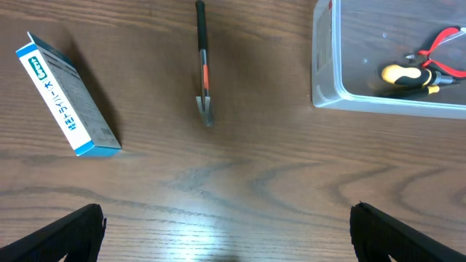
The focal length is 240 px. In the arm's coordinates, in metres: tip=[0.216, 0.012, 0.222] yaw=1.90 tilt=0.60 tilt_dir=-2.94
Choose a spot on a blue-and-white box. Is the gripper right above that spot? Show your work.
Blue-and-white box: pixel (49, 66)
Where the gripper would land: (218, 179)
Error right in the image ≈ -0.188 m
Error up in the image ≈ 0.122 m
Image right, in the arm's axes = (cos(yaw), sin(yaw)) = (cos(1.90), sin(1.90)) = (-0.323, 0.946)
Image up, in the arm's axes = (-sin(yaw), cos(yaw)) = (-0.946, -0.323)
Move = error right · image right + error up · image up = -0.188 · (-0.323, 0.946) + 0.122 · (-0.946, -0.323) = (-0.055, -0.217) m
New position = tip + move = (0.216, 0.012) + (-0.055, -0.217) = (0.161, -0.205) m
Length of the move = √((-0.055)² + (-0.217)²) = 0.224 m
Lined up (within 0.02 m)? 0.224 ≥ 0.02, so no
